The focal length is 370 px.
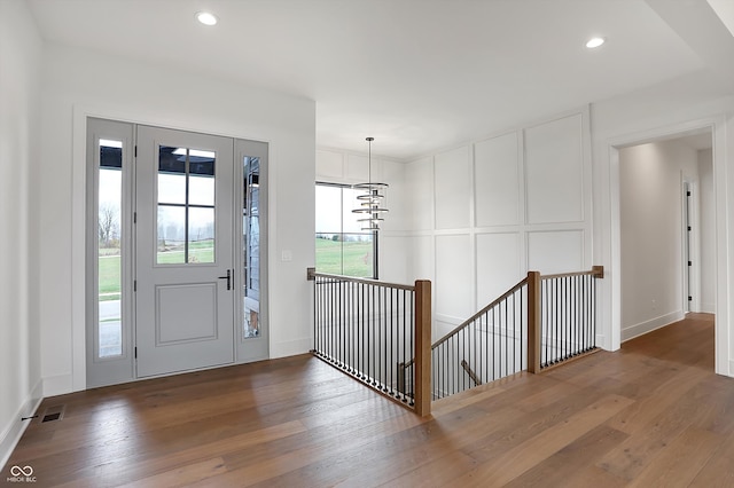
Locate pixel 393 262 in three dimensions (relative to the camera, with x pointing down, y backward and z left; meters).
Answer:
(0.36, -6.99, -0.51)

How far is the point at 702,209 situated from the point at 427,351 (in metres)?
6.66

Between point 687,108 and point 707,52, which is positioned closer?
point 707,52

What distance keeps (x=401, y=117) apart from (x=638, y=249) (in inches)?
143

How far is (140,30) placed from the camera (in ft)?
9.56

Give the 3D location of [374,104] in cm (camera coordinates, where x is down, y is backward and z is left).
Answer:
(-165, -441, -9)

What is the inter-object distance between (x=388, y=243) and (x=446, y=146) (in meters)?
2.01

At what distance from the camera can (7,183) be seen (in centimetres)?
234

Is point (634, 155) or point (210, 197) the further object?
point (634, 155)

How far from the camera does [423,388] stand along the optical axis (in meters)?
2.64

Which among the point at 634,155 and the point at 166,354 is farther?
the point at 634,155

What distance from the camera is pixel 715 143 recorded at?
11.6ft

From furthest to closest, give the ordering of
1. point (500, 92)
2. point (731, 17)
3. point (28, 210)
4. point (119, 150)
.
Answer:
point (500, 92) → point (119, 150) → point (28, 210) → point (731, 17)

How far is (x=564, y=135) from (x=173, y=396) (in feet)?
16.8

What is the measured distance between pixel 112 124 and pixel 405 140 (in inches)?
154

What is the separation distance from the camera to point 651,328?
17.2 feet

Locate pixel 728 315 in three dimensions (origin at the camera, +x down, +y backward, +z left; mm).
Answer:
(669, -3471, -3379)

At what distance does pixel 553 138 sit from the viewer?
480 cm

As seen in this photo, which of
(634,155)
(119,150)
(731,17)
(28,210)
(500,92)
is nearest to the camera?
(731,17)

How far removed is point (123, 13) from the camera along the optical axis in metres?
2.70

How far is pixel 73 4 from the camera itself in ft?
8.55

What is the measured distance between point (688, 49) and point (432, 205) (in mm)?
3905

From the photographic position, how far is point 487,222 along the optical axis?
5.64 m
